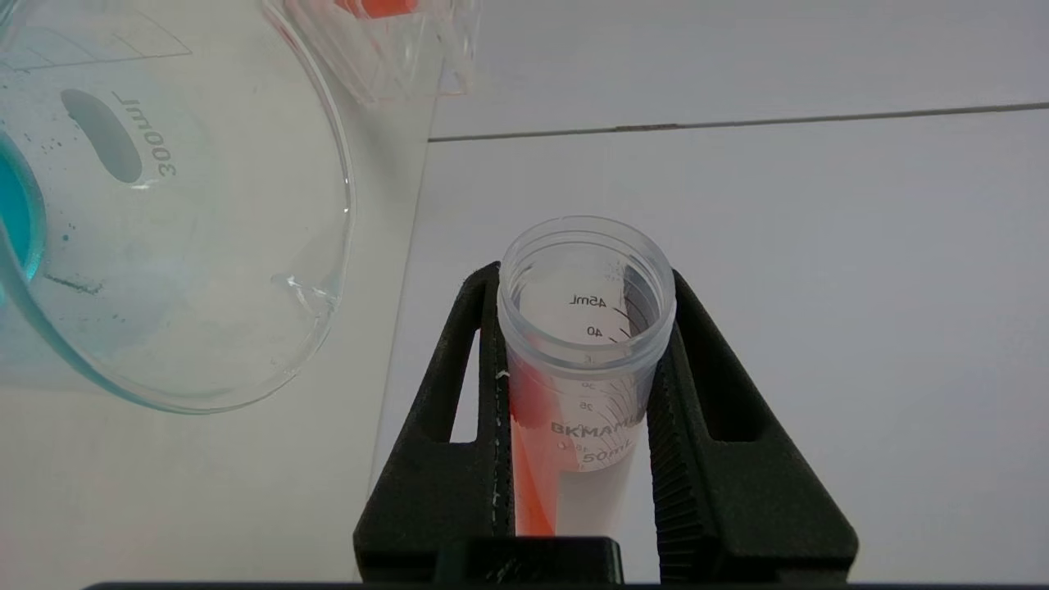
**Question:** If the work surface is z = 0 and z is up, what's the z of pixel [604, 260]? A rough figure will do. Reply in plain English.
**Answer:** Its height is 0.17 metres.

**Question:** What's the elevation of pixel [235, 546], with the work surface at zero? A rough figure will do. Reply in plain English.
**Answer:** It's 0.00 metres up.

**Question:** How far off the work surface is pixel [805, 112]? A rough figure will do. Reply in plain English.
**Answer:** It's 0.28 metres up.

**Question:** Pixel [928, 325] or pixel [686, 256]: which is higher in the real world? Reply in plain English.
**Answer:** Pixel [928, 325] is higher.

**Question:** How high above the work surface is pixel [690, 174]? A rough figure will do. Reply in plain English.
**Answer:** Its height is 0.20 metres.

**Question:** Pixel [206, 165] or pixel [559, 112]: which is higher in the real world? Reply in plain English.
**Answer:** Pixel [559, 112] is higher.

